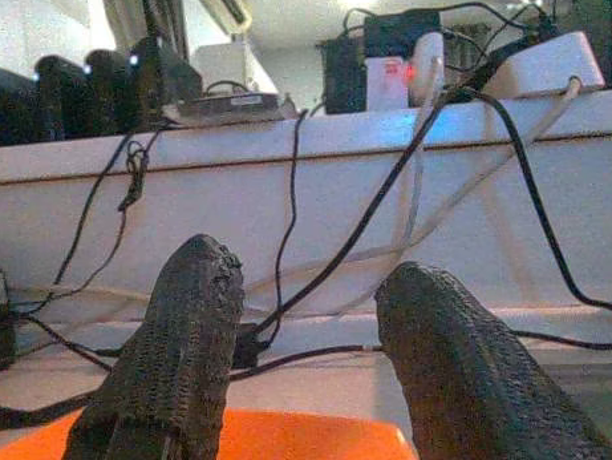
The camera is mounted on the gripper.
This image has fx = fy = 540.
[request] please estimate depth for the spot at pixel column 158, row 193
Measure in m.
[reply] That's 0.564 m.
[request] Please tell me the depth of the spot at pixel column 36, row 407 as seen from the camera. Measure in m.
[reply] It's 0.435 m away.
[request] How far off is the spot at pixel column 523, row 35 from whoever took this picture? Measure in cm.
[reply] Looks like 52.6 cm.
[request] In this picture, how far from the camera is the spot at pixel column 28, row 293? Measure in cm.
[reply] Somewhere near 57.8 cm.
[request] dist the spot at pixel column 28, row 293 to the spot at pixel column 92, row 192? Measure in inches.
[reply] That's roughly 5.6 in.
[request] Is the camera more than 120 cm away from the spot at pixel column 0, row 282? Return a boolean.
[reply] false
